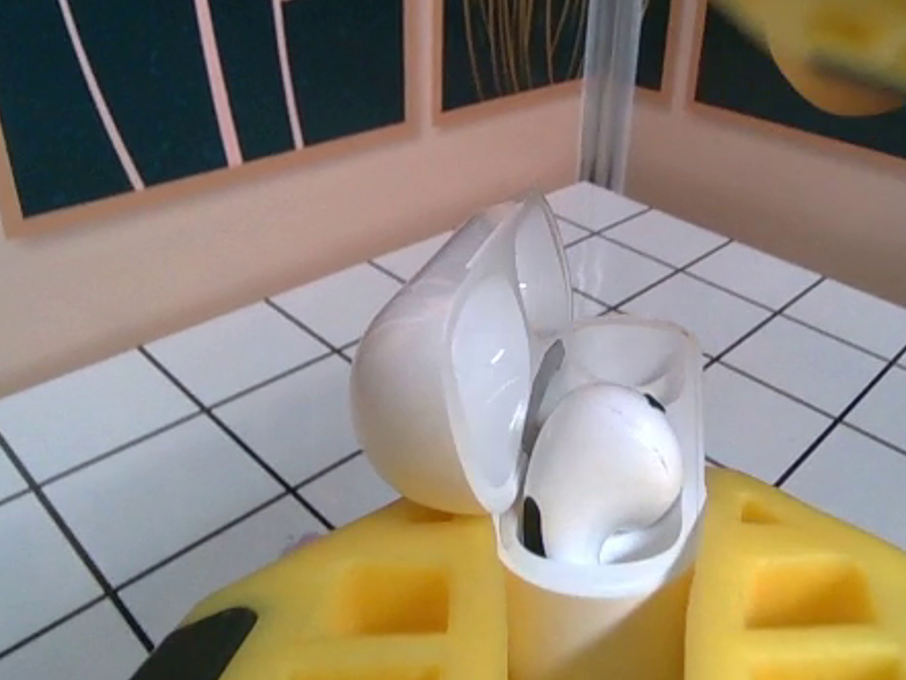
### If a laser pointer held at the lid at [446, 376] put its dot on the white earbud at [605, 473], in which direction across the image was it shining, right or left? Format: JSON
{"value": "right"}

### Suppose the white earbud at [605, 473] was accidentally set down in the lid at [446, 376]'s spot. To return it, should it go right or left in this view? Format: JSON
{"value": "right"}

